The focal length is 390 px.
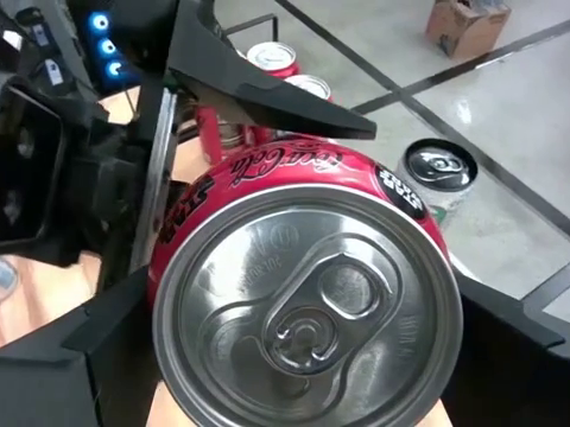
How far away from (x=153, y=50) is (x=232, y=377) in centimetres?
12.2

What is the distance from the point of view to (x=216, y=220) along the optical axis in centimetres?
6.8

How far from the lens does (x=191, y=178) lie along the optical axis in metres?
0.481

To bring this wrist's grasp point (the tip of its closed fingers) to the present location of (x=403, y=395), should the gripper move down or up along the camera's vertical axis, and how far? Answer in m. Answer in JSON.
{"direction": "down", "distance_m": 0.018}

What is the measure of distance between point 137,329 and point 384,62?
2.286 metres

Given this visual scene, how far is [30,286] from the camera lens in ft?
1.446

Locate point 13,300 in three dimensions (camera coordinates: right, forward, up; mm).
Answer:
(-317, 429, -102)

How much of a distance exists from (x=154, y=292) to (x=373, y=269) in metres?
0.042

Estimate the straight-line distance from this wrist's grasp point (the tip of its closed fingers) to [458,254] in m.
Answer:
1.475

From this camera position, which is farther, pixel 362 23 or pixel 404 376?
pixel 362 23

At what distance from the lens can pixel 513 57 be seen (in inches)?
85.44

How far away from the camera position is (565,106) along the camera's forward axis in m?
1.939

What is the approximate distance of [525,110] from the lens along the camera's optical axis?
191.3 cm

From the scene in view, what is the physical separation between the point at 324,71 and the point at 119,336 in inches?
84.96

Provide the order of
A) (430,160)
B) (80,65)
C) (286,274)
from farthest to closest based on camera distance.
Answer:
(80,65) → (430,160) → (286,274)

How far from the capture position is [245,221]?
0.227 feet

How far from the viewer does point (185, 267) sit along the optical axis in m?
0.069

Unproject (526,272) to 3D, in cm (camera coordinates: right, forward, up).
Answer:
(84.9, 140.5, -20.7)

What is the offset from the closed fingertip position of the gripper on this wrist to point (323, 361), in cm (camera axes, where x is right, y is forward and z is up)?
(0.3, -3.8, -1.0)

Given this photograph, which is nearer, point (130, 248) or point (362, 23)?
point (130, 248)

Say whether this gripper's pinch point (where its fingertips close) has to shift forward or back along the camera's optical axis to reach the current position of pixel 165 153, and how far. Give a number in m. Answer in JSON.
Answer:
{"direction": "forward", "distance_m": 0.037}

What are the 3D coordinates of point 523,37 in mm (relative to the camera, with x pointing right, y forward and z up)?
(1371, 2281, 1018)

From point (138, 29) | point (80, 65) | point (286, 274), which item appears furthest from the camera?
point (80, 65)

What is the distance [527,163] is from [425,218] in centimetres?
194.6

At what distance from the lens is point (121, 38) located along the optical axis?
0.135 meters

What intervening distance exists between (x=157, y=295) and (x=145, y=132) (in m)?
0.093

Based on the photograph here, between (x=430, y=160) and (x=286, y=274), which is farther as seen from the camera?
(x=430, y=160)
